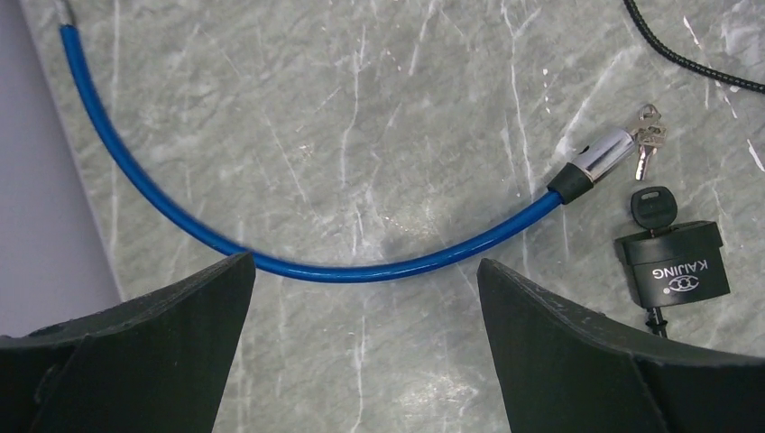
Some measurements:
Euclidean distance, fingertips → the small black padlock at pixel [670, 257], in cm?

21.8 centimetres.

